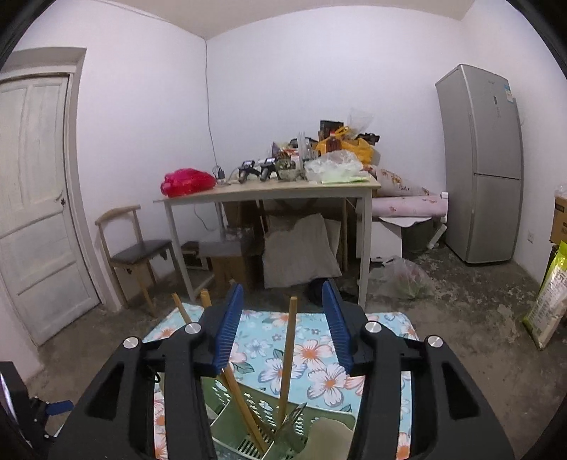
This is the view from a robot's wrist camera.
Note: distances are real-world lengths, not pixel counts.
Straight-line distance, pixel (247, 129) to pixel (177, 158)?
0.81 metres
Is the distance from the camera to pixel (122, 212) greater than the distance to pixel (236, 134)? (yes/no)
no
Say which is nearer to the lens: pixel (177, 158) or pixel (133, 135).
pixel (133, 135)
